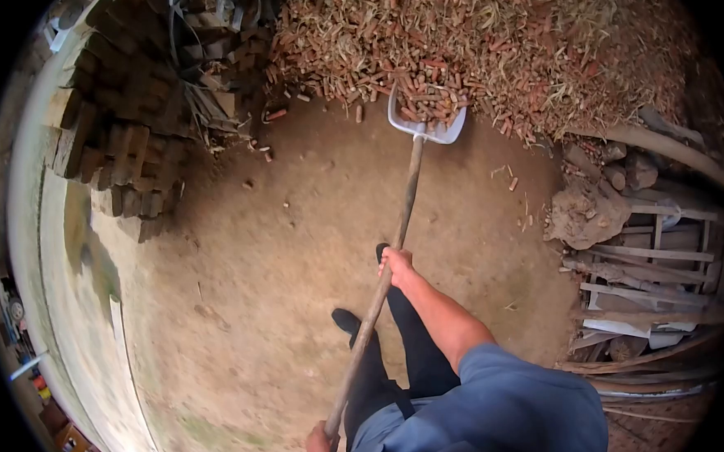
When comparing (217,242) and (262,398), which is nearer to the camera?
(217,242)

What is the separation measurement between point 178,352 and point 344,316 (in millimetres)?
1237

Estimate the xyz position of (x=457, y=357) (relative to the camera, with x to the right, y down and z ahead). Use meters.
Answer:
(0.164, 0.228, 0.375)

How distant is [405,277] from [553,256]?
1.340m

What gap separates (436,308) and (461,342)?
0.092 m

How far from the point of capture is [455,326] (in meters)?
0.419

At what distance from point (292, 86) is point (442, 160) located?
0.869m

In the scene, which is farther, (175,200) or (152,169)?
(175,200)

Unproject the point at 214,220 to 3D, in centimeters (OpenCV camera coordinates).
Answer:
(-76.1, -3.1, 115.0)

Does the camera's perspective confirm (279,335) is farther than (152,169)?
Yes

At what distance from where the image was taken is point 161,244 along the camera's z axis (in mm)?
1085

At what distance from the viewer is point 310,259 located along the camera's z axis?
1.196 m

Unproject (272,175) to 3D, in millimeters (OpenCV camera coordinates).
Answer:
(-438, -246, 1175)

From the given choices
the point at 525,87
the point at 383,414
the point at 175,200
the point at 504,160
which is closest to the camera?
the point at 383,414

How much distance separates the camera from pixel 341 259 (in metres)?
1.194

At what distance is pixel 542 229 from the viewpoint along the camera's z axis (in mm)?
1254

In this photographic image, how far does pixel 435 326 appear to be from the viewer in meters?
0.456

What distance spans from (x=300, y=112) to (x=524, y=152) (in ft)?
4.151

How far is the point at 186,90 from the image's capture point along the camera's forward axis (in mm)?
752

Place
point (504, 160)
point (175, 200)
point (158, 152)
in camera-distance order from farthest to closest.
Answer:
point (504, 160)
point (175, 200)
point (158, 152)

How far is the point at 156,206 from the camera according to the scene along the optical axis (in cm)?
91.5

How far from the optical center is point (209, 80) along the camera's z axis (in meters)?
0.718

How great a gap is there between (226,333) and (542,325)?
80.98 inches
